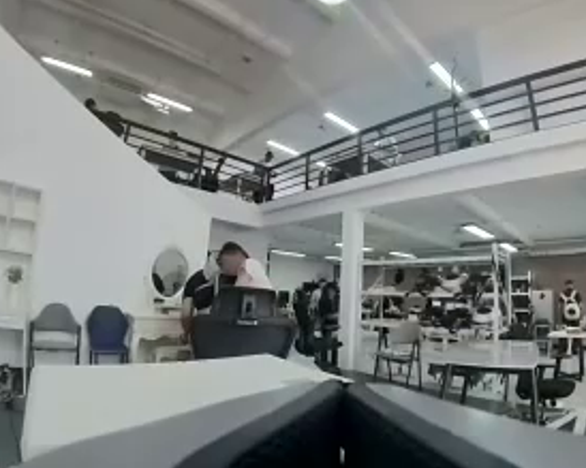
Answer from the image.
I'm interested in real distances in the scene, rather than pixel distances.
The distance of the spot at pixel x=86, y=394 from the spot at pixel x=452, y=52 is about 554 centimetres.
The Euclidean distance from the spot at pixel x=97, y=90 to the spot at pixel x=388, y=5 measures 590 centimetres.
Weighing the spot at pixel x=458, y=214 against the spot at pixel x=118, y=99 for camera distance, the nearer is the spot at pixel x=458, y=214.
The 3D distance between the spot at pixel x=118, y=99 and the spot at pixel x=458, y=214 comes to 707 centimetres.
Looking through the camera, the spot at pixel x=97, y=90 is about 608 centimetres away.
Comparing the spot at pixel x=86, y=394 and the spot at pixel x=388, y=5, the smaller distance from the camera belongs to the spot at pixel x=86, y=394.
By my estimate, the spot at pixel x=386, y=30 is 436 centimetres from the camera.
